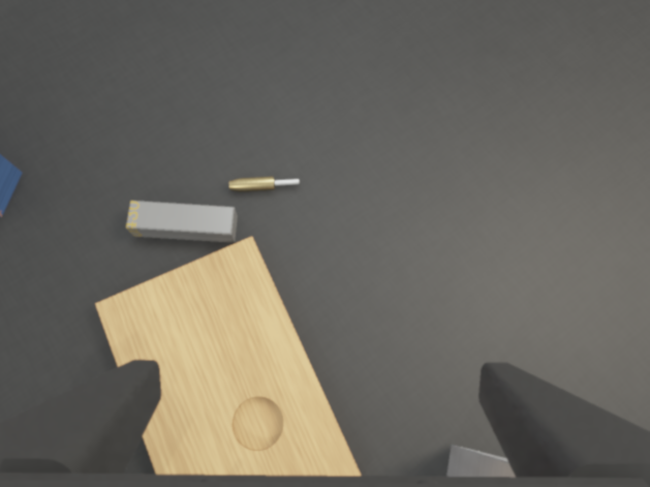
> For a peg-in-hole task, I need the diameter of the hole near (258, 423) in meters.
0.03
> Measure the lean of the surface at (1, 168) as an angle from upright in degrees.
0
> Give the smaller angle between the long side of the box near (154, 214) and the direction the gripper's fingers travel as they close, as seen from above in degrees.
3
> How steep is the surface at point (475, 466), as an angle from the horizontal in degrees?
90
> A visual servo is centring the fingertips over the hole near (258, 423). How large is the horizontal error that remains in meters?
0.03
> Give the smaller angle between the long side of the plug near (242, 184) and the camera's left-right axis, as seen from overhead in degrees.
5
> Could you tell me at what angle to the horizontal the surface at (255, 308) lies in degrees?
0
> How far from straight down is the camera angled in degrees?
17
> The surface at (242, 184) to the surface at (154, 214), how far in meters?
0.06
